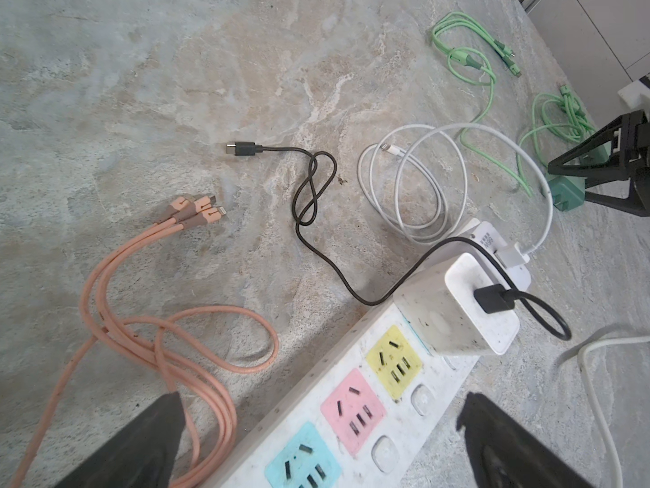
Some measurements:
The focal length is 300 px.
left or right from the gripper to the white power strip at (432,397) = right
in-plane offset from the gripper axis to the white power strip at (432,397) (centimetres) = 8 to the right; 10 down
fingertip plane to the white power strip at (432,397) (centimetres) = 8
